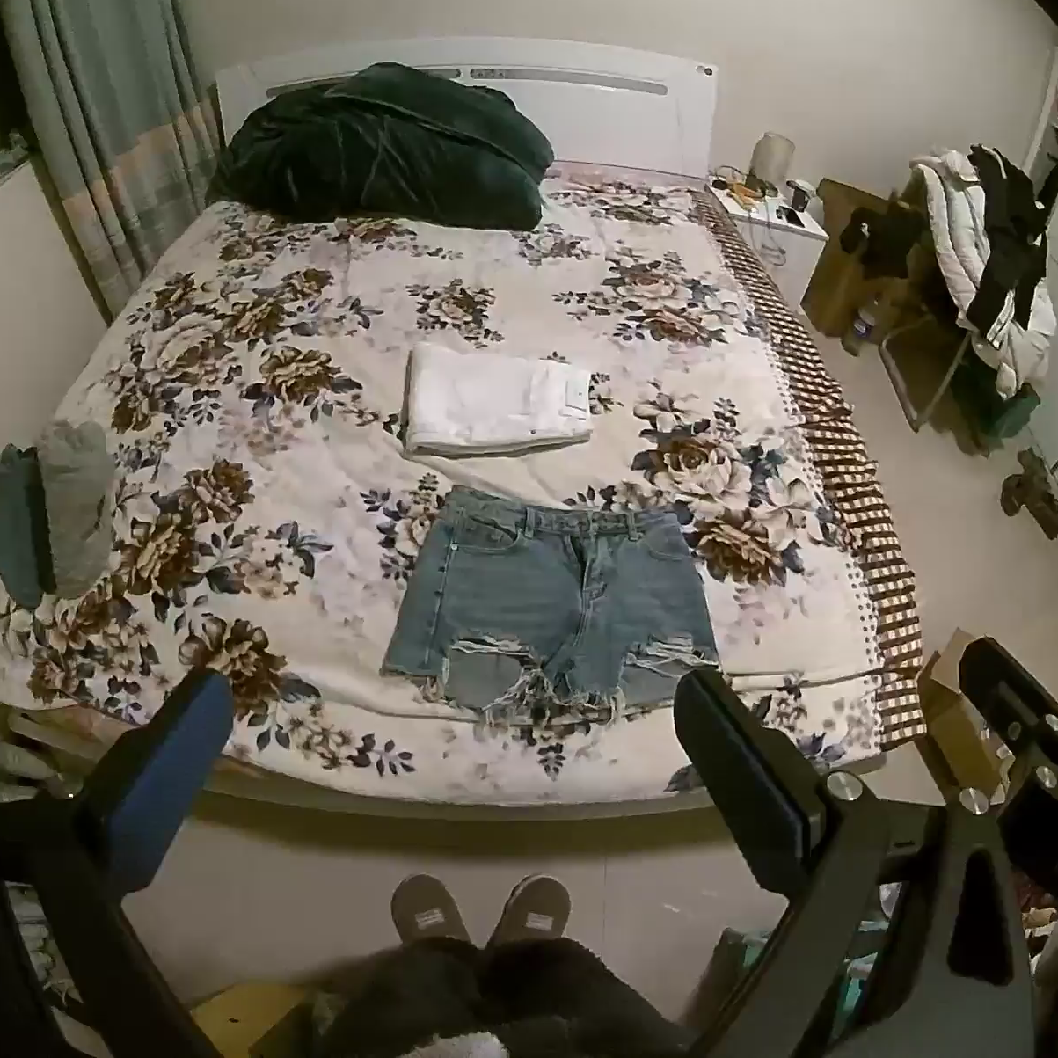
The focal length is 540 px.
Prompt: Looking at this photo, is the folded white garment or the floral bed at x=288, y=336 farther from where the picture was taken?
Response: floral bed

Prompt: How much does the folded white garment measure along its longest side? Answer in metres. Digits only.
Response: 0.323

